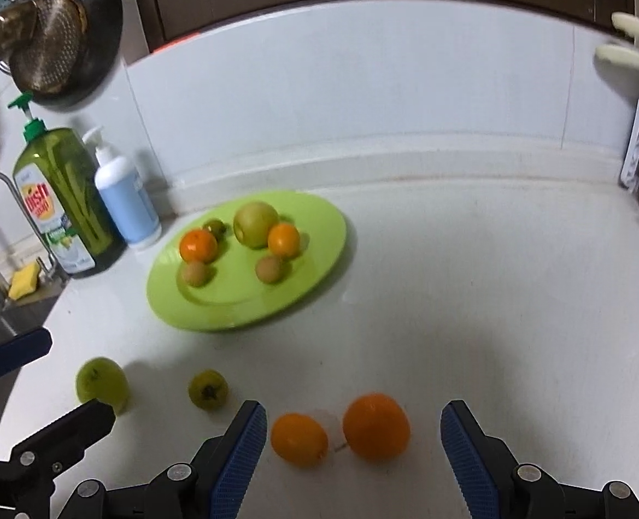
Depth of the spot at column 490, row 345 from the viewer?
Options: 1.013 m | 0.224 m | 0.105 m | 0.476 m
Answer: 0.224 m
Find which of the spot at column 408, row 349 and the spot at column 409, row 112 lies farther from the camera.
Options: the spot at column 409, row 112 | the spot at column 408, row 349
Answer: the spot at column 409, row 112
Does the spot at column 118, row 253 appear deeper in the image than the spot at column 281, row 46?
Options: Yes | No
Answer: Yes
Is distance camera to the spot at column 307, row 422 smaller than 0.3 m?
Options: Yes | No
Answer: Yes
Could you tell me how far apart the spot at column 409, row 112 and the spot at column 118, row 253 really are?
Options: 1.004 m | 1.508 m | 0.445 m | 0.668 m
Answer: 0.445 m
